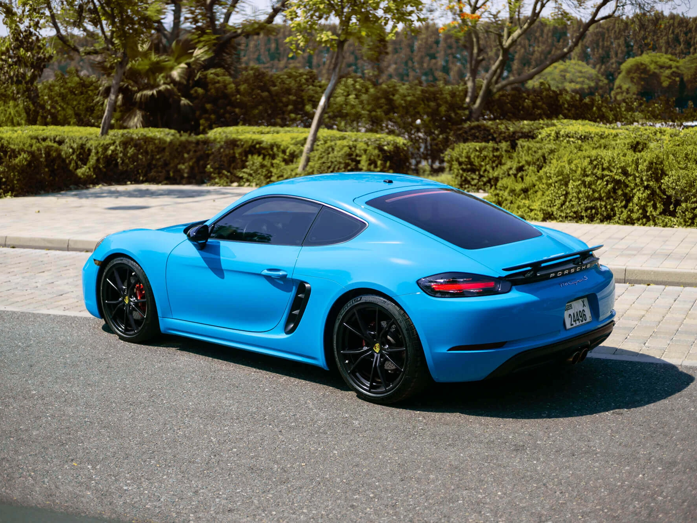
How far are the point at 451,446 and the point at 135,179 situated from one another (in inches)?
628

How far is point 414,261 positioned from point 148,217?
368 inches

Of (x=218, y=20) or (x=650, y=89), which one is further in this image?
(x=218, y=20)

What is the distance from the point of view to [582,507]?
3.47m

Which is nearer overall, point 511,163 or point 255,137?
point 511,163

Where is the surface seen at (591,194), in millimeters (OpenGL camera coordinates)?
(3473, 952, -11507)

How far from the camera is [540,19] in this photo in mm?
24498

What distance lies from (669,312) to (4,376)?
535 cm

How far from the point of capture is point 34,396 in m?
5.04

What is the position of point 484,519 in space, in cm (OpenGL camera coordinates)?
(57, -108, -338)

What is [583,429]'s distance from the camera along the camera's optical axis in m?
4.39

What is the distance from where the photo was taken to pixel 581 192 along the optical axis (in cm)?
1154

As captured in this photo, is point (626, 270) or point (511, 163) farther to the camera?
point (511, 163)

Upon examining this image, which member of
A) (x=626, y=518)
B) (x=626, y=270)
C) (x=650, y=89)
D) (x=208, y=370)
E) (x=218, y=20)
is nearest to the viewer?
(x=626, y=518)

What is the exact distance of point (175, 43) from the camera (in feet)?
88.6

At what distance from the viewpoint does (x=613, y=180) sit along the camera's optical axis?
11351mm

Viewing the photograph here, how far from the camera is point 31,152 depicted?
649 inches

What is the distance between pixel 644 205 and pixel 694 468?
805 cm

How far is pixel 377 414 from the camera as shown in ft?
15.4

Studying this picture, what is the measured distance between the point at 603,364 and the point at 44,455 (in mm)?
3631

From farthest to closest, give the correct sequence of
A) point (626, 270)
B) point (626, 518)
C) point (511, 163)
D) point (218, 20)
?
point (218, 20) > point (511, 163) > point (626, 270) > point (626, 518)

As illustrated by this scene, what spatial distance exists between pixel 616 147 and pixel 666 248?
3.80 m

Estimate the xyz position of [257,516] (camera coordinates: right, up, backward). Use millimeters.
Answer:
(-389, -1090, -3442)
